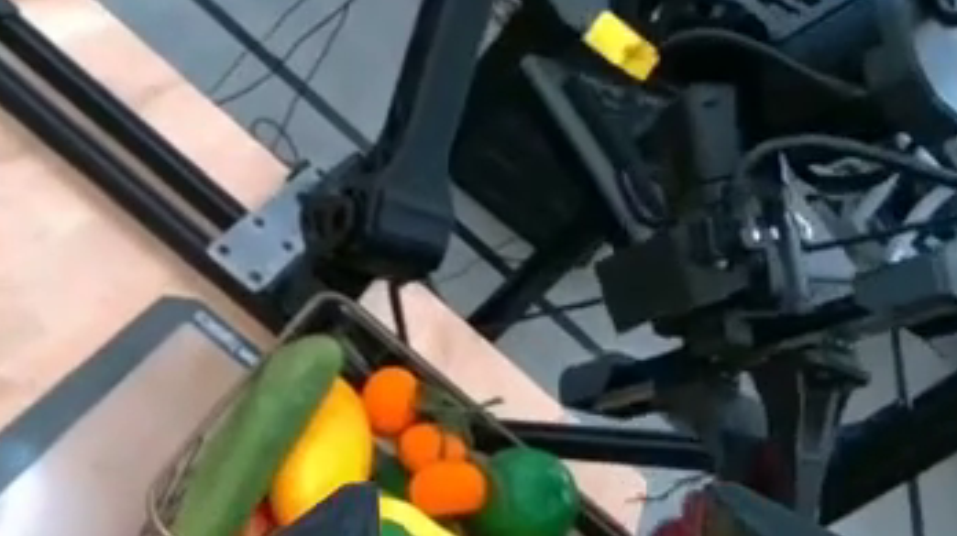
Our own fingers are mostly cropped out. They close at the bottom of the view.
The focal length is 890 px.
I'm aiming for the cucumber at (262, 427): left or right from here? Left.
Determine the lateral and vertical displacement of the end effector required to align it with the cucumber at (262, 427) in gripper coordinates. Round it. Left: 0.11 m / down: 0.13 m.
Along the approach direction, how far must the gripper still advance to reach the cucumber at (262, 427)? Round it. 0.33 m.
